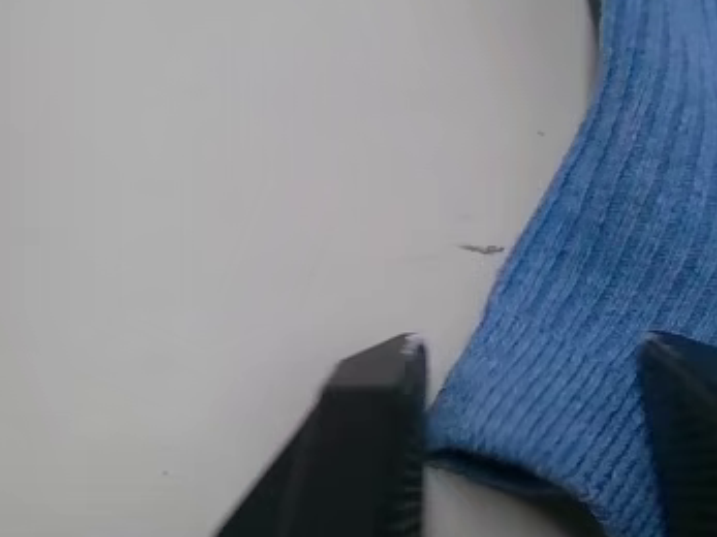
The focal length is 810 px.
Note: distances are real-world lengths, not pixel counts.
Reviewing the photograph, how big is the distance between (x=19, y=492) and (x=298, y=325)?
0.115 feet

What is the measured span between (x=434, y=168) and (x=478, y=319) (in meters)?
0.025

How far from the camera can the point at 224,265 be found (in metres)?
0.106

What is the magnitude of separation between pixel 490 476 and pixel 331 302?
0.096ft

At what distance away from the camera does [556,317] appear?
0.321ft

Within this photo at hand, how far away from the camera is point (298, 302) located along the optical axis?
0.104 meters

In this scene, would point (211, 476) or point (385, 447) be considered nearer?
point (385, 447)

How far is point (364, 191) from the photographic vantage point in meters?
0.112

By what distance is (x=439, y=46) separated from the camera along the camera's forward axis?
0.125 m

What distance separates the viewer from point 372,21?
12.7cm

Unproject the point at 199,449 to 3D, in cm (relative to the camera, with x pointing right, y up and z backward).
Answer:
(-1.8, -2.1, -9.5)

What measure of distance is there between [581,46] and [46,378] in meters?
0.091

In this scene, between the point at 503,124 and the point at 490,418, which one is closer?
the point at 490,418

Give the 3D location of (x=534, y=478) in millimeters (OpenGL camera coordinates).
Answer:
(20, -24, -91)

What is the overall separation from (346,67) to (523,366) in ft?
0.178

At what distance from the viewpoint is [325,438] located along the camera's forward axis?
0.075 metres

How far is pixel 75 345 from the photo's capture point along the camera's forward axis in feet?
0.328

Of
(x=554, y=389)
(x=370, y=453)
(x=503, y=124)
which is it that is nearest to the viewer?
(x=370, y=453)

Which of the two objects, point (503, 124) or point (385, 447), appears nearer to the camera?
point (385, 447)

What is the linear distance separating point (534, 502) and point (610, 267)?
0.101ft

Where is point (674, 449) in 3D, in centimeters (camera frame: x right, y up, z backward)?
(3.3, -1.9, -8.1)

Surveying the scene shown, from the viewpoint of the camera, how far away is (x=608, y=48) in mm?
116

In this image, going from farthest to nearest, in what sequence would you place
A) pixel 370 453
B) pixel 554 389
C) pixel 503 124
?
pixel 503 124
pixel 554 389
pixel 370 453
